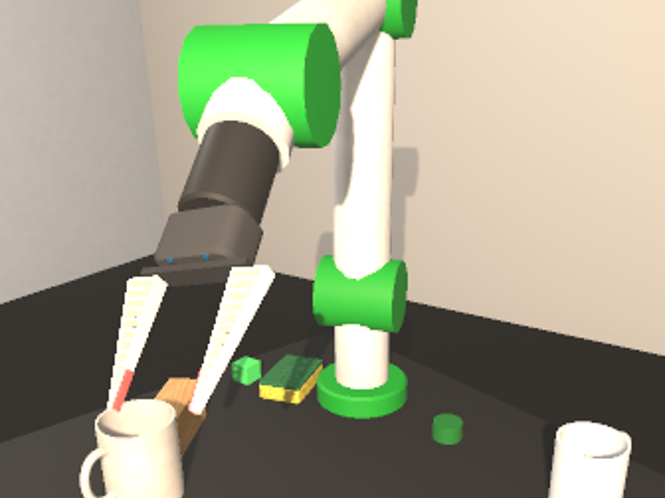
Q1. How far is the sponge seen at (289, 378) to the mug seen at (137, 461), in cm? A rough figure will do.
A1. 33

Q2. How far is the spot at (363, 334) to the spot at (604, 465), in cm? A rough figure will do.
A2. 36

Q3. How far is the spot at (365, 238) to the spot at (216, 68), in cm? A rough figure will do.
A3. 39

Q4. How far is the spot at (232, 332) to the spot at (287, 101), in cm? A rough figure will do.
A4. 21

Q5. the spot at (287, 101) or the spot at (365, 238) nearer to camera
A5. spot at (287, 101)

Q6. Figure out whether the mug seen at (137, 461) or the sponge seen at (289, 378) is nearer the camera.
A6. mug

